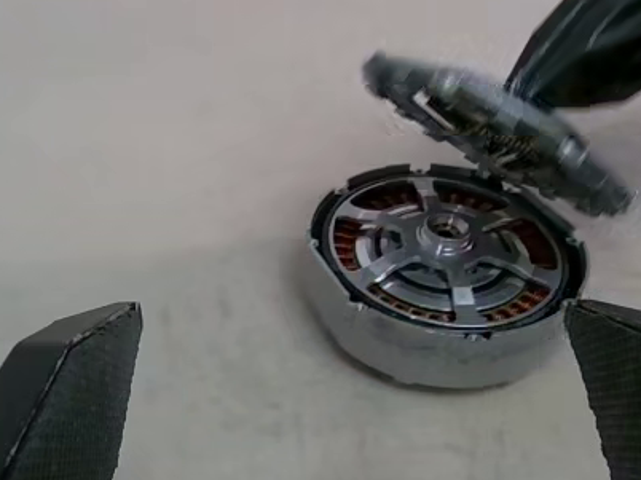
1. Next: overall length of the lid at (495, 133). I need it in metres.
0.082
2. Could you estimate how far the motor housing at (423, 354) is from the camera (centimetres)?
16.5
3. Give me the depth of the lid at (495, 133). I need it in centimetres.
16.4
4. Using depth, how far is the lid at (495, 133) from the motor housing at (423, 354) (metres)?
0.061
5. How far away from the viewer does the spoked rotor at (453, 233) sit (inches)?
7.5
